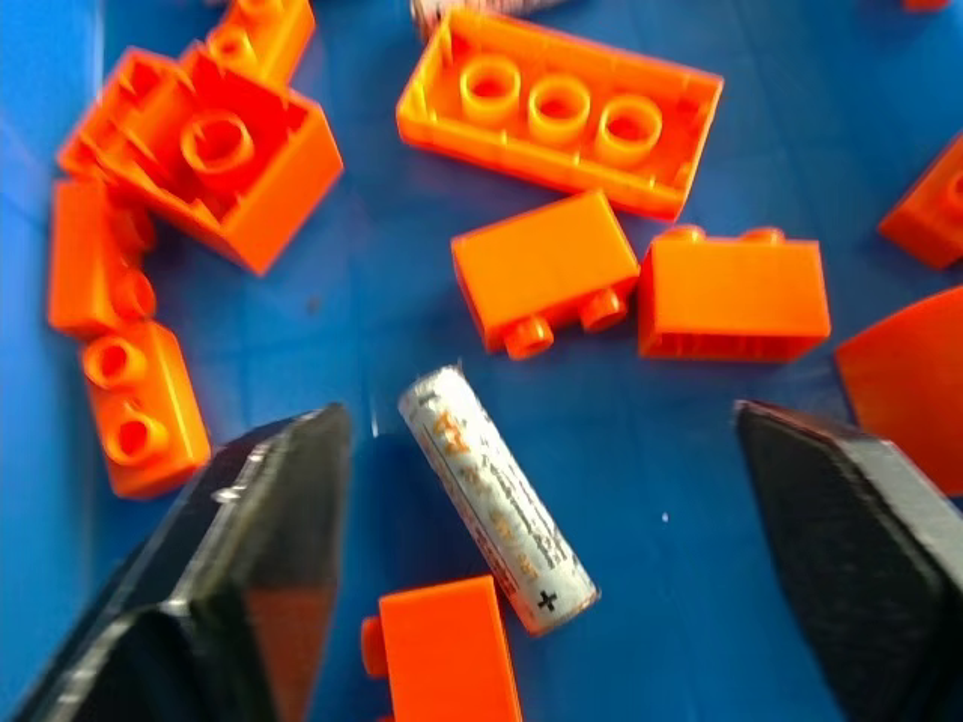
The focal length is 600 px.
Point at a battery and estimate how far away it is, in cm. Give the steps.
Pixel: (536, 567)
Edges: (418, 380), (568, 619)
Apparent size = sqrt((568 - 418)**2 + (619 - 380)**2) = 282 px
Physical size ~ 4.7 cm
Distance from the camera = focal length * physical size / apparent size = 600 * 4.7 / 282 = 10.0 cm
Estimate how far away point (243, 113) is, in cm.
11.7
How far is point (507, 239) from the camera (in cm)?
11.1
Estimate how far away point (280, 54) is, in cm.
13.3
